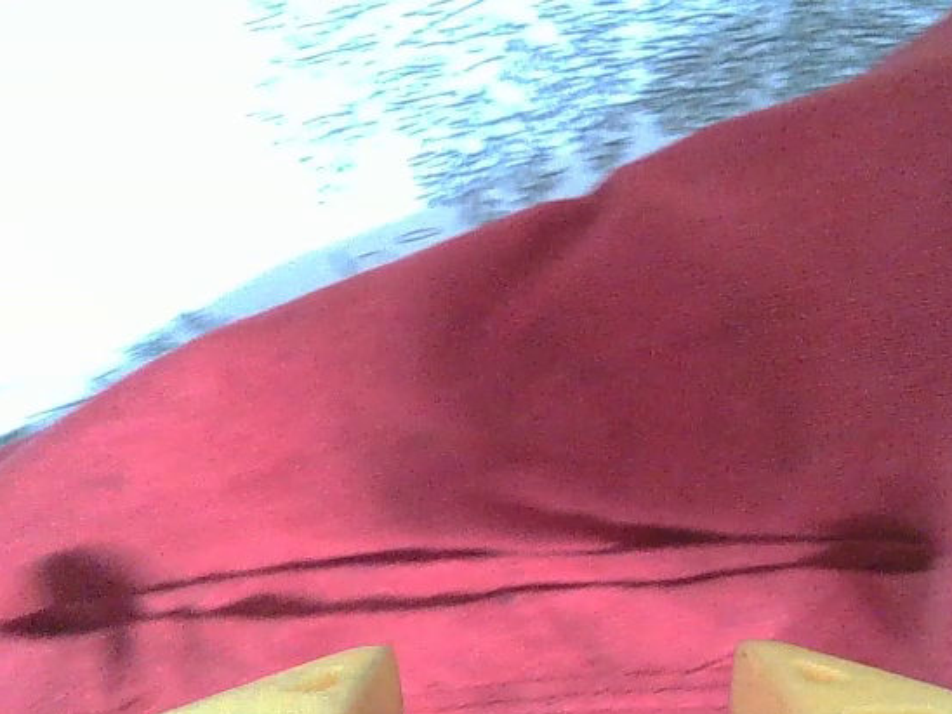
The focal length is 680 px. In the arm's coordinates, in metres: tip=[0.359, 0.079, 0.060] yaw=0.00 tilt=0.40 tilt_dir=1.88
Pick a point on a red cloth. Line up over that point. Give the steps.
Red cloth: at (650, 424)
Spot straight below the gripper: (590, 581)
Offset right in the picture ≈ 0.012 m
Offset up in the picture ≈ 0.031 m
Picture right, in the arm's axes = (cos(yaw), sin(yaw)) = (cos(0.00), sin(0.00)) = (1.000, 0.000)
Picture up, in the arm's axes = (-sin(yaw), cos(yaw)) = (0.000, 1.000)
Move = offset right · picture right + offset up · picture up = 0.012 · (1.000, 0.000) + 0.031 · (0.000, 1.000) = (0.012, 0.031) m
New position = tip + move = (0.359, 0.079) + (0.012, 0.031) = (0.371, 0.110) m
Length of the move = √(0.012² + 0.031²) = 0.033 m
Already lined up (within 0.02 m)? 0.033 ≥ 0.02, so no
